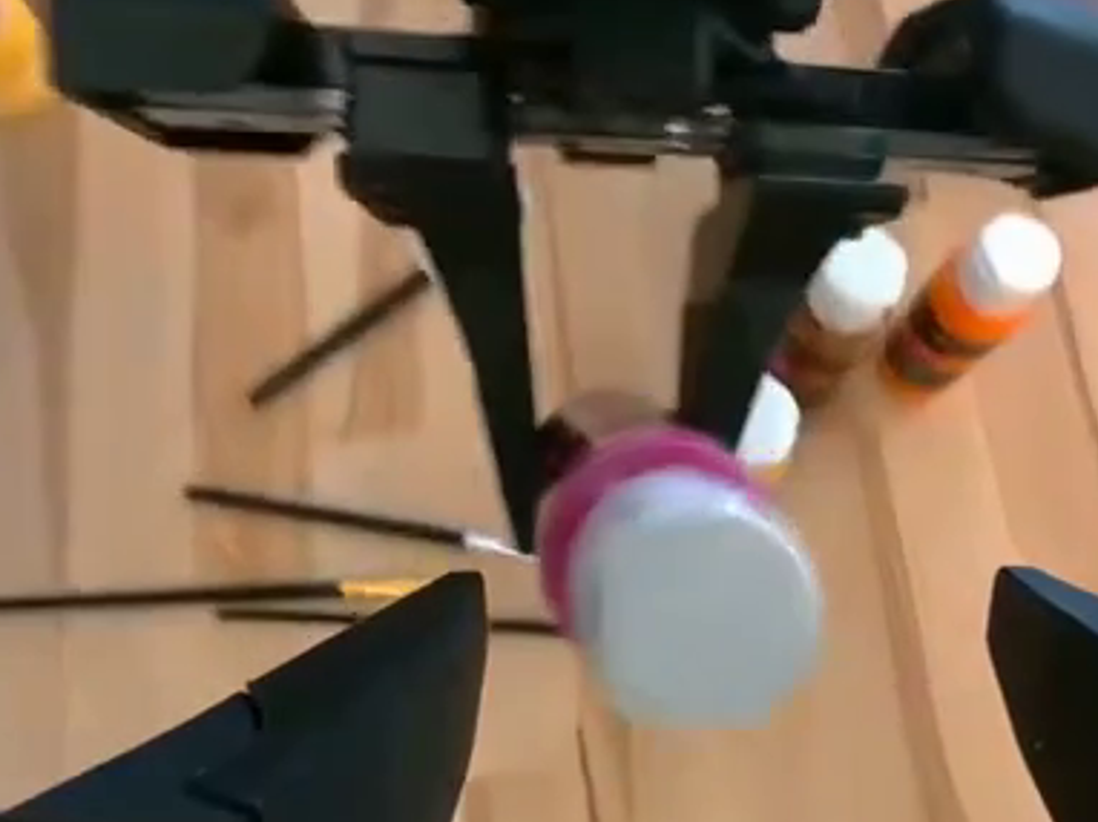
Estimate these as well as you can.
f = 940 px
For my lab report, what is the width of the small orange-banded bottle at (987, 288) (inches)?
~1.3 in.
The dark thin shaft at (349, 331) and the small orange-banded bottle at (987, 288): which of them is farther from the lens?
The dark thin shaft.
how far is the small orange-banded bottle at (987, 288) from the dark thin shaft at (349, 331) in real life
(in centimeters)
~23.9 cm.
